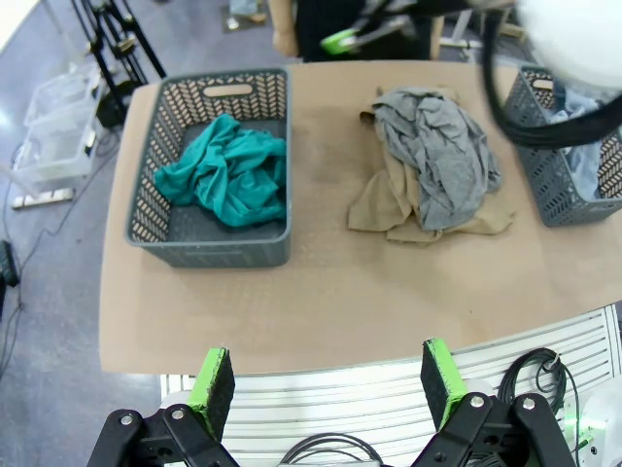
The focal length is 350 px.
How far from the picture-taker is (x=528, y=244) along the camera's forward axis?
0.54m

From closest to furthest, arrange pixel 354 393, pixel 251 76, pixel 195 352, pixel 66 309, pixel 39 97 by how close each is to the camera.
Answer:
pixel 195 352
pixel 251 76
pixel 354 393
pixel 66 309
pixel 39 97

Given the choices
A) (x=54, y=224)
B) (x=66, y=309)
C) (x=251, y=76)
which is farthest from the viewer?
(x=54, y=224)

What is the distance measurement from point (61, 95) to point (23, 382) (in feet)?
5.79

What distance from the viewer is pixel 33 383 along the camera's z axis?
1206 millimetres

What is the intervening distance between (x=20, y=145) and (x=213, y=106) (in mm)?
2135

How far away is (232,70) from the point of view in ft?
1.72

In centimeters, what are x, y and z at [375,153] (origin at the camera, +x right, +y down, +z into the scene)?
(11.4, -14.7, 60.9)

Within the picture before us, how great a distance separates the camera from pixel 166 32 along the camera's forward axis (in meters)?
2.04

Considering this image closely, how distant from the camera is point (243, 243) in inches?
16.93

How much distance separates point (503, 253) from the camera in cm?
53.9

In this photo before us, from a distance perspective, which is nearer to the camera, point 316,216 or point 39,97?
point 316,216

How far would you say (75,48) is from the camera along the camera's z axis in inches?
76.49

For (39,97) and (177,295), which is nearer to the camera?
(177,295)

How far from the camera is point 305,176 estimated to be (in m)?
0.59

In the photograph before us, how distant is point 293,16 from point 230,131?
21.06 inches

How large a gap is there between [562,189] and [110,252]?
78.2 centimetres

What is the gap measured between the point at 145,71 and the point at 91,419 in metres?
2.00

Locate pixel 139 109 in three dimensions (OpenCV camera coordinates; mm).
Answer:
(-369, -272, 663)

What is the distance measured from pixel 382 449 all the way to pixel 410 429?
0.06 m

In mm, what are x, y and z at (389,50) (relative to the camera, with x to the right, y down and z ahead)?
(189, -451, 761)

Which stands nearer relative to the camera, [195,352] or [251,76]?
[195,352]

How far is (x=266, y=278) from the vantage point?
530mm
